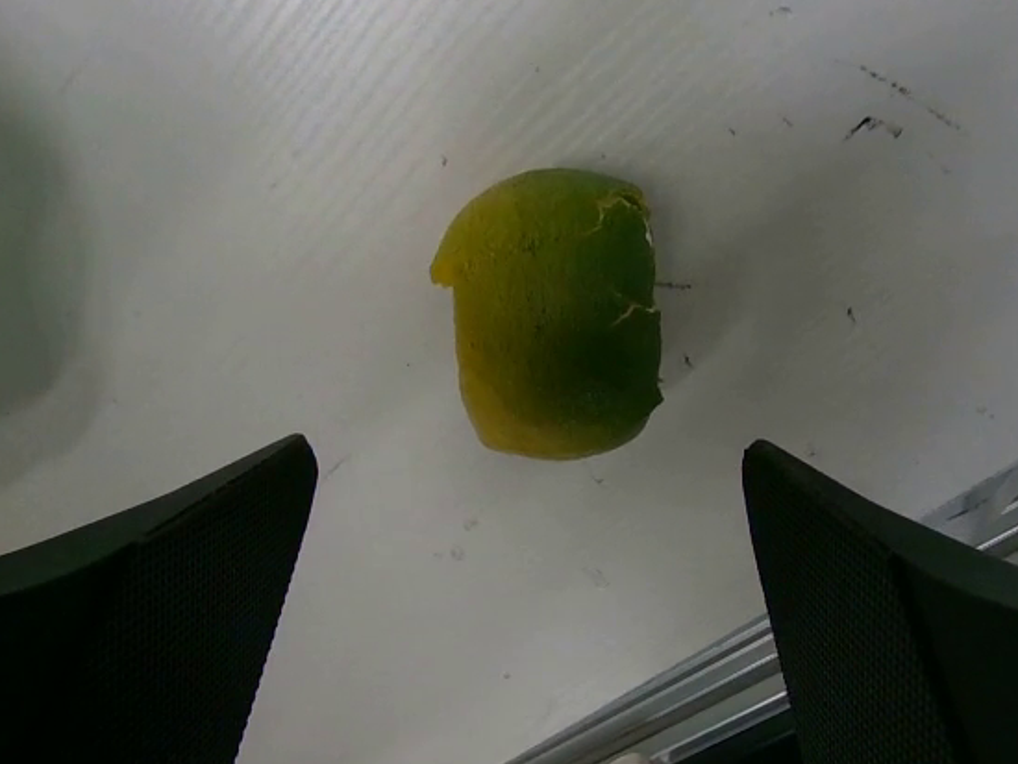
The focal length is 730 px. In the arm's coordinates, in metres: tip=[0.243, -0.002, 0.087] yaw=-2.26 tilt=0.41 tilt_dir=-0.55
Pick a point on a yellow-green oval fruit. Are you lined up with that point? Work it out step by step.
Yellow-green oval fruit: at (554, 313)
Spot straight below the gripper: (535, 404)
Gap right in the picture ≈ 0.004 m
Gap up in the picture ≈ 0.023 m
Picture right, in the arm's axes = (cos(yaw), sin(yaw)) = (cos(-2.26), sin(-2.26)) = (-0.636, -0.772)
Picture up, in the arm's axes = (-sin(yaw), cos(yaw)) = (0.772, -0.636)
Move = gap right × picture right + gap up × picture up = 0.004 × (-0.636, -0.772) + 0.023 × (0.772, -0.636) = (0.015, -0.018) m
Target = tip + move = (0.243, -0.002) + (0.015, -0.018) = (0.258, -0.020) m
Distance to move = √(0.015² + (-0.018)²) = 0.023 m
Lined up (within 0.02 m)? 0.023 ≥ 0.02, so no
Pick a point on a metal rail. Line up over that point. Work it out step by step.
Metal rail: at (728, 677)
Spot straight below the gripper: (535, 404)
Gap right in the picture ≈ 0.074 m
Gap up in the picture ≈ -0.168 m
Picture right, in the arm's axes = (cos(yaw), sin(yaw)) = (cos(-2.26), sin(-2.26)) = (-0.636, -0.772)
Picture up, in the arm's axes = (-sin(yaw), cos(yaw)) = (0.772, -0.636)
Move = gap right × picture right + gap up × picture up = 0.074 × (-0.636, -0.772) + (-0.168) × (0.772, -0.636) = (-0.177, 0.050) m
Target = tip + move = (0.243, -0.002) + (-0.177, 0.050) = (0.066, 0.048) m
Distance to move = √((-0.177)² + 0.050²) = 0.184 m
Lined up to begin with (within 0.02 m)? 0.184 ≥ 0.02, so no
